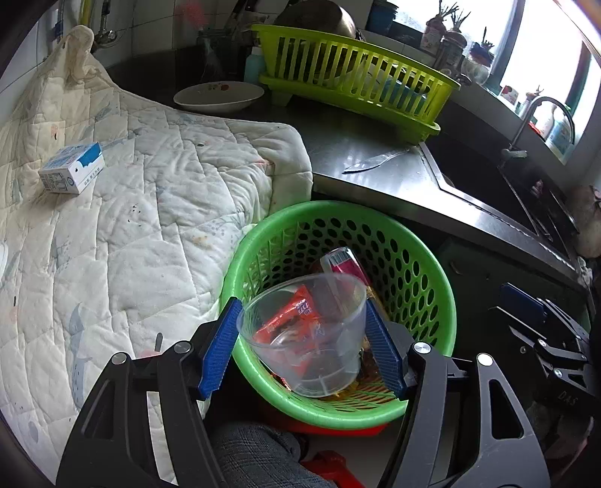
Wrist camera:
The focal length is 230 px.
Operator: Depth of the knife seen at (376, 160) from the viewer?
Robot: Approximately 34.6cm.
Operator: Tell me how far into the scene the steel counter seen at (376, 180) sits, measured from the camera.
Robot: Approximately 31.1cm.
Operator: Identify the one closer to the camera: the yellow-green dish rack seen at (349, 83) or the green perforated basket seen at (432, 285).
Robot: The green perforated basket.
Operator: What is the direct line distance between the knife seen at (376, 160) and the spot at pixel (414, 247)?
Robot: Approximately 15.3cm.
